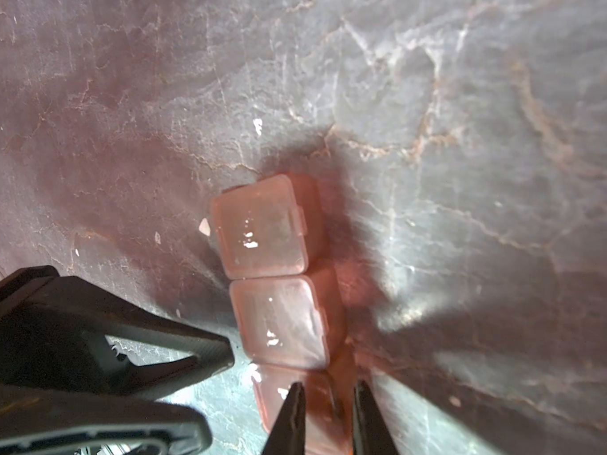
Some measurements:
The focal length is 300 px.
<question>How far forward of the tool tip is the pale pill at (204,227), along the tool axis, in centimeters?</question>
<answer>approx. 7.4 cm</answer>
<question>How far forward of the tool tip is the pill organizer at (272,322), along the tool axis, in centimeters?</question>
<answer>approx. 1.4 cm</answer>
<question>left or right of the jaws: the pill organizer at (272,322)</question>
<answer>left</answer>
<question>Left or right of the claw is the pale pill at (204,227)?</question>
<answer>left</answer>
